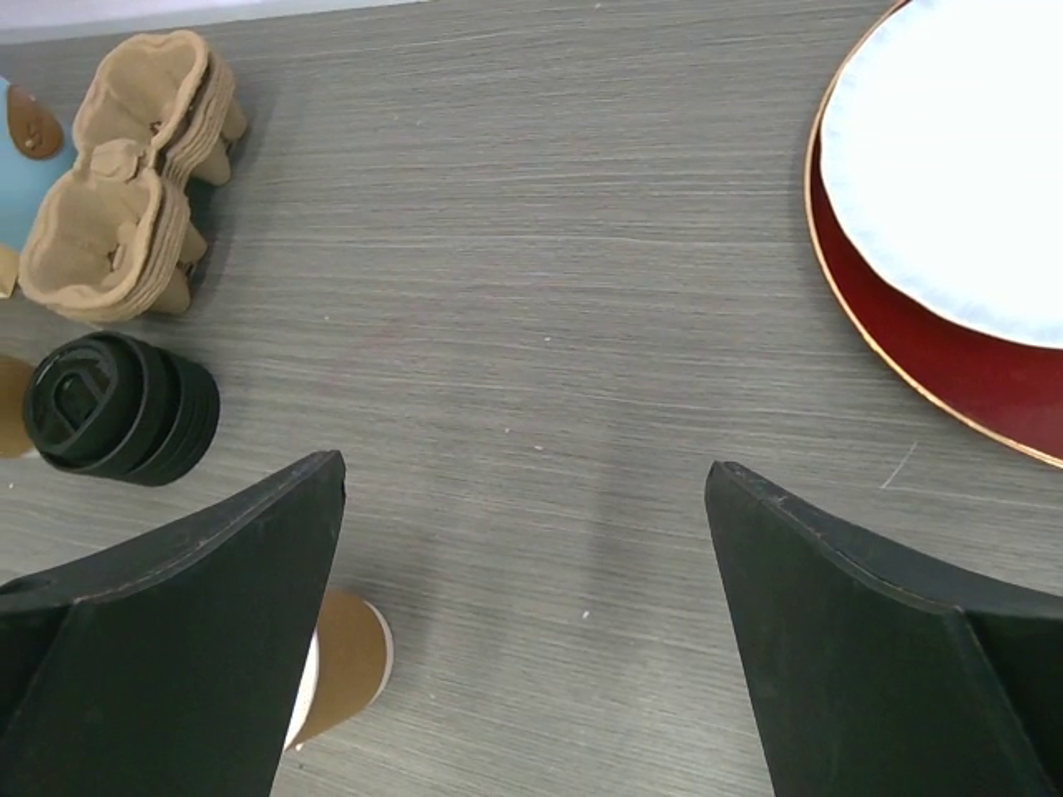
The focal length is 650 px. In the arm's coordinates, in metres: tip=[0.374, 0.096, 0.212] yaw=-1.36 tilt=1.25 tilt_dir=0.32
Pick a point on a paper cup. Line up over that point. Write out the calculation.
Paper cup: pixel (352, 648)
Going straight down, the gripper lands at: (641, 567)
Error right in the image: about -0.127 m
Error up in the image: about -0.040 m
Image right, in the arm's axes = (cos(yaw), sin(yaw)) = (cos(-1.36), sin(-1.36)) = (0.209, -0.978)
Image up, in the arm's axes = (-sin(yaw), cos(yaw)) = (0.978, 0.209)
Move = error right * image right + error up * image up = -0.127 * (0.209, -0.978) + (-0.040) * (0.978, 0.209) = (-0.066, 0.116) m
New position = tip + move = (0.374, 0.096) + (-0.066, 0.116) = (0.308, 0.212) m
Distance to move = sqrt((-0.066)^2 + 0.116^2) = 0.133 m
Lined up before moving (within 0.02 m)? 0.133 >= 0.02, so no
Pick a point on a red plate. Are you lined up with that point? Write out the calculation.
Red plate: pixel (1002, 386)
Going straight down, the gripper lands at: (641, 567)
Error right in the image: about 0.167 m
Error up in the image: about 0.073 m
Image right, in the arm's axes = (cos(yaw), sin(yaw)) = (cos(-1.36), sin(-1.36)) = (0.209, -0.978)
Image up, in the arm's axes = (-sin(yaw), cos(yaw)) = (0.978, 0.209)
Move = error right * image right + error up * image up = 0.167 * (0.209, -0.978) + 0.073 * (0.978, 0.209) = (0.106, -0.148) m
New position = tip + move = (0.374, 0.096) + (0.106, -0.148) = (0.480, -0.052) m
Distance to move = sqrt(0.106^2 + (-0.148)^2) = 0.182 m
Lined up (within 0.02 m)? 0.182 >= 0.02, so no
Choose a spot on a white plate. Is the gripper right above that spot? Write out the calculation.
White plate: pixel (942, 117)
Going straight down, the gripper lands at: (641, 567)
Error right in the image: about 0.166 m
Error up in the image: about 0.213 m
Image right, in the arm's axes = (cos(yaw), sin(yaw)) = (cos(-1.36), sin(-1.36)) = (0.209, -0.978)
Image up, in the arm's axes = (-sin(yaw), cos(yaw)) = (0.978, 0.209)
Move = error right * image right + error up * image up = 0.166 * (0.209, -0.978) + 0.213 * (0.978, 0.209) = (0.243, -0.118) m
New position = tip + move = (0.374, 0.096) + (0.243, -0.118) = (0.617, -0.022) m
Distance to move = sqrt(0.243^2 + (-0.118)^2) = 0.270 m
Lined up (within 0.02 m)? 0.270 >= 0.02, so no
